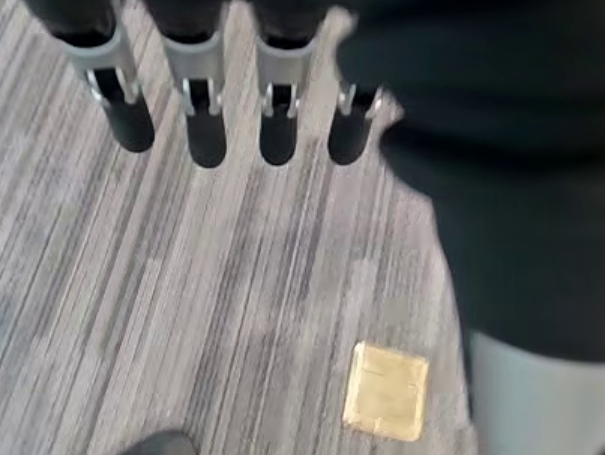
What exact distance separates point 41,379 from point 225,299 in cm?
24.6

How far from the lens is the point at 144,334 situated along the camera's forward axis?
562 mm

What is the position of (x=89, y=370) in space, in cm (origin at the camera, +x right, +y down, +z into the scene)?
(-26.1, 17.3, 53.5)

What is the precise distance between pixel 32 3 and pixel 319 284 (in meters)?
0.551

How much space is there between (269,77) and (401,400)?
1.729 feet

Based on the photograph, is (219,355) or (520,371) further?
(219,355)

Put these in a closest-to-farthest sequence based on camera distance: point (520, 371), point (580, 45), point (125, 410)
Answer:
point (580, 45), point (520, 371), point (125, 410)

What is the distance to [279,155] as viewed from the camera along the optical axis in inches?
7.44

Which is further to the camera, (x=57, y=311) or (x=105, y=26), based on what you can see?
(x=57, y=311)

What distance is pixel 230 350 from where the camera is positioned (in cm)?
57.4

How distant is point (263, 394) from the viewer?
0.562m

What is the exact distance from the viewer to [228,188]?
65.3 centimetres

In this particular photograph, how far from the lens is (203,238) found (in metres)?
0.620

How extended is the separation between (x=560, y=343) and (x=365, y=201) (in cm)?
61.0

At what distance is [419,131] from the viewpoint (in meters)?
0.075

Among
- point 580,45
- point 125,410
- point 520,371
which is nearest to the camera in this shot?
point 580,45

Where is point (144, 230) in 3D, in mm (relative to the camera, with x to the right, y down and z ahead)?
(-208, 3, 609)

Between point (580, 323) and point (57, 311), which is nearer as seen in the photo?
point (580, 323)

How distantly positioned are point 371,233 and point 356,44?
598 mm

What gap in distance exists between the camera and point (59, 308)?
55.4 cm

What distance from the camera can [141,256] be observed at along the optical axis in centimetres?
59.7

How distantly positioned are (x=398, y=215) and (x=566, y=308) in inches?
24.32

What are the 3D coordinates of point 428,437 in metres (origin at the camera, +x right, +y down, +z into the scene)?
(0.159, 0.265, 0.580)
